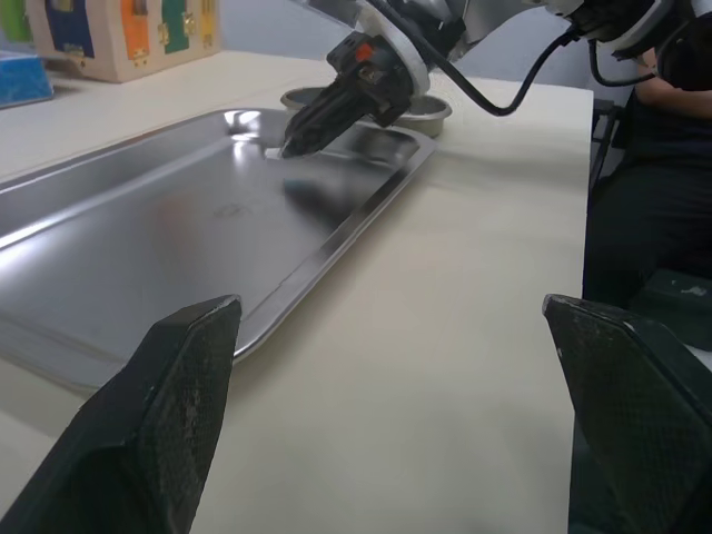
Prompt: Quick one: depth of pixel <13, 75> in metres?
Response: 0.473 metres.

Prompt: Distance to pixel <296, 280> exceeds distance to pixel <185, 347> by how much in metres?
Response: 0.112 metres.

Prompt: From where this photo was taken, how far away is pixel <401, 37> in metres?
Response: 0.280 metres.

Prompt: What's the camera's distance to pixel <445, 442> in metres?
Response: 0.142 metres.

